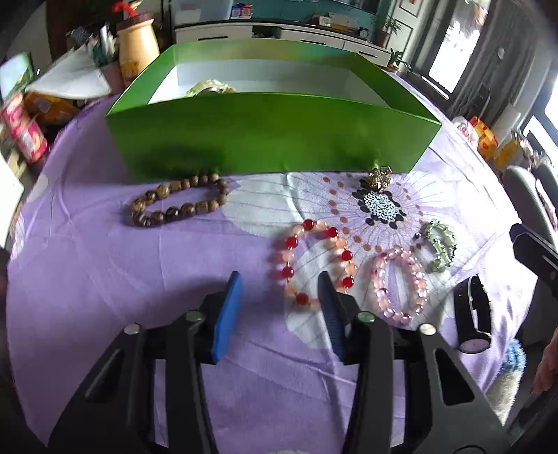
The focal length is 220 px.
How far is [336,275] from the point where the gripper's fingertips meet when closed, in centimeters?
3.9

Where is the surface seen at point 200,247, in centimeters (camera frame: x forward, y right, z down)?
(13.5, -5.2, 1.7)

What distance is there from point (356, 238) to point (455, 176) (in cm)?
22.6

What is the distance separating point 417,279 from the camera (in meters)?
0.140

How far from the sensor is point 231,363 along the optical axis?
10.0cm

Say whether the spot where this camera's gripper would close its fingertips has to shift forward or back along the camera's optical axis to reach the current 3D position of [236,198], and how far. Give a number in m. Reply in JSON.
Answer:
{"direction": "forward", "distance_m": 0.027}

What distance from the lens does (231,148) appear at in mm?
145

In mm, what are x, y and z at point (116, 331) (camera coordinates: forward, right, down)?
(94, -105, 71)

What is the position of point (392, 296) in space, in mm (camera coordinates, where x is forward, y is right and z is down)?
(133, 82, 54)

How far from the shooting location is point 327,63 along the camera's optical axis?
256 millimetres

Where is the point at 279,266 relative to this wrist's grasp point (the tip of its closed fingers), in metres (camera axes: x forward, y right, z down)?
(0.005, 0.001, -0.006)

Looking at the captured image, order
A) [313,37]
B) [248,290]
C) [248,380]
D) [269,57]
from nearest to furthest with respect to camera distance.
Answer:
[248,380]
[248,290]
[269,57]
[313,37]

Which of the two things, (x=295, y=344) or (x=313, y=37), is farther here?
(x=313, y=37)

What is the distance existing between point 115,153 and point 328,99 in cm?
20.9

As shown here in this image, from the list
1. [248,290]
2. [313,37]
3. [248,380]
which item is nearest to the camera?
[248,380]

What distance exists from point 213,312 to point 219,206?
0.088 metres

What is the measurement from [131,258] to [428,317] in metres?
0.224

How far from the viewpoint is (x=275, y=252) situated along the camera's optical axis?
140 mm

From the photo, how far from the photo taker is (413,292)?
0.136 meters

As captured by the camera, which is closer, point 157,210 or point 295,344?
point 295,344

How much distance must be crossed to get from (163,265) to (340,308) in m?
0.110

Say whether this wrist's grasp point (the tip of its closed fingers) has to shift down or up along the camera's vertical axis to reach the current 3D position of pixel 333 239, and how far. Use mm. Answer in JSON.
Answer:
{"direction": "up", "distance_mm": 22}

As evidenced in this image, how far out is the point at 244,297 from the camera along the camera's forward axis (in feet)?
0.401

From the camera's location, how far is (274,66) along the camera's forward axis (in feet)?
0.833

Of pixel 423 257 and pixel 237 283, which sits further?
pixel 423 257

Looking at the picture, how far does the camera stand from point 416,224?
0.557 ft
